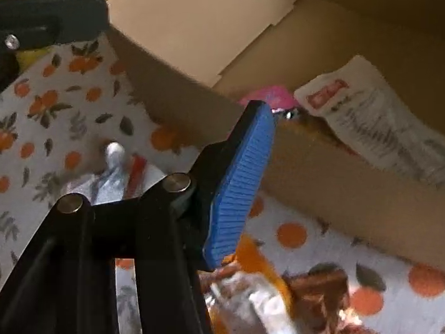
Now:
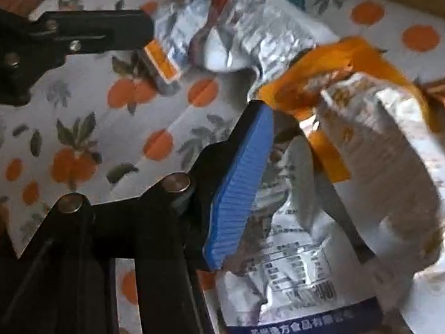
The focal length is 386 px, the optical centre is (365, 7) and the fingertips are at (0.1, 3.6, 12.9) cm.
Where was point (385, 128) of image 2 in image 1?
[254, 323]
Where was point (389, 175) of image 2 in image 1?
out of view
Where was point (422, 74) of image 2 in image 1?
[289, 269]
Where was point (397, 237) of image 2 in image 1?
out of view
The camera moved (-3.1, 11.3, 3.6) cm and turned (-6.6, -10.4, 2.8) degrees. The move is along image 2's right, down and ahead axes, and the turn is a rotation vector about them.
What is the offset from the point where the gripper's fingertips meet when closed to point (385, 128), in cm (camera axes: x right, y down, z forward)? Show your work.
Same point in image 1: (254, 323)
Lens distortion: too large to triangulate
Depth ≈ 15.2 cm
Right of the camera = (x − centre x) × depth / focal length = (385 − 365) × 15.2 / 386 = 0.8 cm
Down from the camera = (y − centre y) × depth / focal length = (128 − 7) × 15.2 / 386 = 4.8 cm
Offset = (right, down, depth) − fingertips = (0.8, 4.8, 15.2) − (0.1, 3.6, 12.9) = (0.7, 1.2, 2.3) cm
If I closed now, would that point be between the fingertips? no
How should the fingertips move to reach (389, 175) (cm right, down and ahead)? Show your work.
Same point in image 1: out of view, so can't triangulate
Depth ≈ 13.4 cm
Right of the camera ≈ 0.9 cm
Down from the camera ≈ 6.2 cm
Offset = (right, down, depth) − fingertips = (0.9, 6.2, 13.4) − (0.1, 3.6, 12.9) = (0.8, 2.6, 0.5) cm
If I closed now, would that point be between the fingertips? no
